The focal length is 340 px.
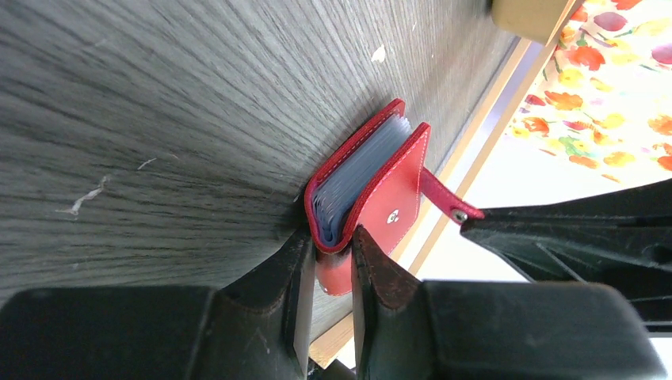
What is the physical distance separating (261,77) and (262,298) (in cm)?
5.1

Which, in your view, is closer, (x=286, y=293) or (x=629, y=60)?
(x=286, y=293)

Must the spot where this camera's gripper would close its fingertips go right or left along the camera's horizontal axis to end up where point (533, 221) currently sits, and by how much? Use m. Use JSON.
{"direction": "right", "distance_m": 0.103}

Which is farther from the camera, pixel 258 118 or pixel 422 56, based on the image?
pixel 422 56

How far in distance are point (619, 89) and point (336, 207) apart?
1.407 feet

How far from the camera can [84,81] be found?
51mm

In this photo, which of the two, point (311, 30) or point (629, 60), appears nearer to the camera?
point (311, 30)

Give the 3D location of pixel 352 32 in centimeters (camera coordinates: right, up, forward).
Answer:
(0.5, 4.9, 10.5)

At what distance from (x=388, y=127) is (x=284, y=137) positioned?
0.059 metres

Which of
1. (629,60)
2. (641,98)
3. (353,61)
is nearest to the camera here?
(353,61)

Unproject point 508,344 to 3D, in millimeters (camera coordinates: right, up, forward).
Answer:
(16, -14, 31)

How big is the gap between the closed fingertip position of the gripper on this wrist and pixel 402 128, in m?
0.056

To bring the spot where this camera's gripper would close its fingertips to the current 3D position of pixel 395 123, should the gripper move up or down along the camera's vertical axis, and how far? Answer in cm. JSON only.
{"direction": "up", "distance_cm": 4.8}

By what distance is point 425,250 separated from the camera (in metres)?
0.423

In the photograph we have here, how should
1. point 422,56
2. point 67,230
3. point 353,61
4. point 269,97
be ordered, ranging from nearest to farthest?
point 67,230 < point 269,97 < point 353,61 < point 422,56

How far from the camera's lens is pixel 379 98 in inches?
5.97

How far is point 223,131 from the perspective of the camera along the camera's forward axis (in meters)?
0.081

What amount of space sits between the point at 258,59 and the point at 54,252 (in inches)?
2.20

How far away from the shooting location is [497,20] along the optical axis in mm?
227

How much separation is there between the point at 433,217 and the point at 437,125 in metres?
0.168

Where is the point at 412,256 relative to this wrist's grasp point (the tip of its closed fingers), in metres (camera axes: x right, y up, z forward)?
(0.099, -0.064, 0.283)

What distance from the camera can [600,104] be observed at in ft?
1.351

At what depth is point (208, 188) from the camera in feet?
0.287

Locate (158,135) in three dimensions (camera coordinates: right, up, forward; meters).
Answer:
(-0.035, 0.011, 0.067)

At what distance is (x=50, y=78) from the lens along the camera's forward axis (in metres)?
0.047

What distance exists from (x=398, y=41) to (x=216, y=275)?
0.111m

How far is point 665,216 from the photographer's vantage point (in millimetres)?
150
